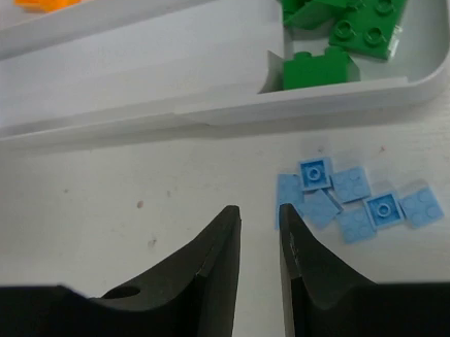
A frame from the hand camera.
Is it false that the light-blue block at <421, 206> sits left of the photo's centre? Return JSON.
Answer: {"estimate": "yes"}
Seen from the wrist camera, if a straight sideways move brings the gripper against the light-blue block at <421, 206>, which side of the light-blue block at <421, 206>, right or left, stays untouched? Return JSON.
Answer: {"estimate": "right"}
